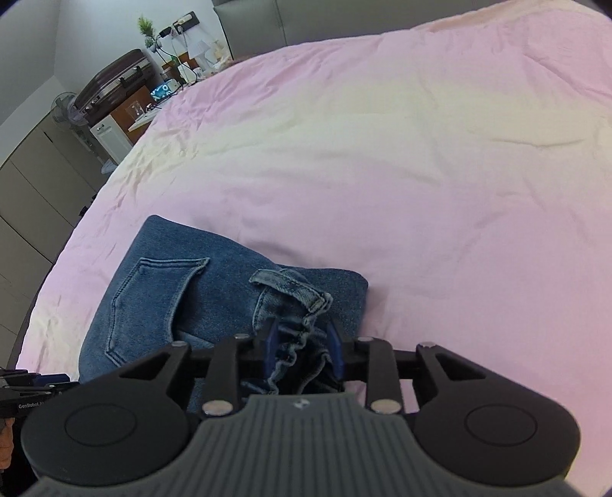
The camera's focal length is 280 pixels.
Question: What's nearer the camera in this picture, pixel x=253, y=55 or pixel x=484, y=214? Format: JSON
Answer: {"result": "pixel x=484, y=214"}

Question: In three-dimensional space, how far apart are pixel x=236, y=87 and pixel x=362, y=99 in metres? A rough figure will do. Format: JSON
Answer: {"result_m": 0.31}

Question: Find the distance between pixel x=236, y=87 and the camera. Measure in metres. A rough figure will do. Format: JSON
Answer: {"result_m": 0.51}

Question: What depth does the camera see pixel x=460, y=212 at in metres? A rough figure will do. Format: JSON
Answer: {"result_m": 0.21}

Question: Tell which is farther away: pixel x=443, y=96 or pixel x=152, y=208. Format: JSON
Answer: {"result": "pixel x=152, y=208"}

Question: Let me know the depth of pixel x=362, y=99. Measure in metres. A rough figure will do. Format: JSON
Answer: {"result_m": 0.35}

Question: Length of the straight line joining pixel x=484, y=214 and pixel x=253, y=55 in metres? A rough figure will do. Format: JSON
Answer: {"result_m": 0.98}

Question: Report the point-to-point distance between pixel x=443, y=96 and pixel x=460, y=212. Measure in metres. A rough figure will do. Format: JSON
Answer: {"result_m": 0.20}

